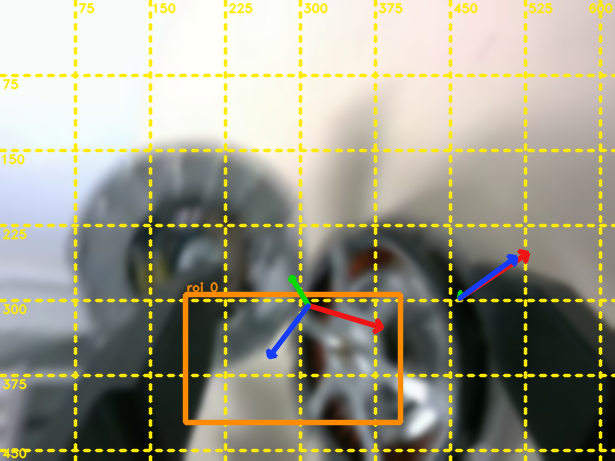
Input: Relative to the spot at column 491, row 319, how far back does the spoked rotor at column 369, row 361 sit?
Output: about 4.8 centimetres
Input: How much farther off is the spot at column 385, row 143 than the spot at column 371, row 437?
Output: about 5.6 centimetres
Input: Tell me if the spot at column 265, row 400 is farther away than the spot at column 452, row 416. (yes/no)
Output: yes
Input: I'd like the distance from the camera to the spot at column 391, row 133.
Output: about 18.6 centimetres
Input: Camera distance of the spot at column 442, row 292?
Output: about 11.7 centimetres
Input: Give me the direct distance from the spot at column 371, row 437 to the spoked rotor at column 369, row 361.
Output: about 2.5 centimetres
